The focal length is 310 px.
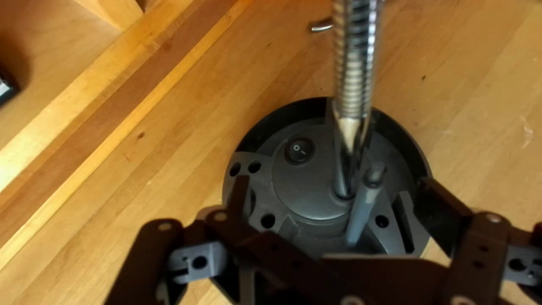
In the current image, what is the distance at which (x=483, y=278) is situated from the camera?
78mm

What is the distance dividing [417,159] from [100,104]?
0.332 metres

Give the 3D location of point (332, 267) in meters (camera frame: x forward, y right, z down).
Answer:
(0.090, 0.017, 0.033)

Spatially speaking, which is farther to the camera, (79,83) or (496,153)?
(496,153)

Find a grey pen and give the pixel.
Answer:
(364, 208)

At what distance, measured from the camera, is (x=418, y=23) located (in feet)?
1.124

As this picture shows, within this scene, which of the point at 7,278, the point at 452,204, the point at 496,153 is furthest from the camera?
the point at 7,278

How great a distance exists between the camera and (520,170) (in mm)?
267

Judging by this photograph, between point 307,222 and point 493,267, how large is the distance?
0.116m

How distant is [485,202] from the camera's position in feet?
0.860

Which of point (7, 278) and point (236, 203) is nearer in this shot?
point (236, 203)

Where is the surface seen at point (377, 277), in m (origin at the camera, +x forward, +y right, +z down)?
(0.088, 0.029, 0.035)

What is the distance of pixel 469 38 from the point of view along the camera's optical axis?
32.5 centimetres

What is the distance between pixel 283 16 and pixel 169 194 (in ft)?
0.820

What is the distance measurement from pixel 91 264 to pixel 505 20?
0.488m

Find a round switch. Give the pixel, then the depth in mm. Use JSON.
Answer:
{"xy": [299, 151], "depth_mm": 203}

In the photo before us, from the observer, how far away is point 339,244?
0.677 ft

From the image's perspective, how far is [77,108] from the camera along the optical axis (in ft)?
0.608

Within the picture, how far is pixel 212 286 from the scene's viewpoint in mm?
276
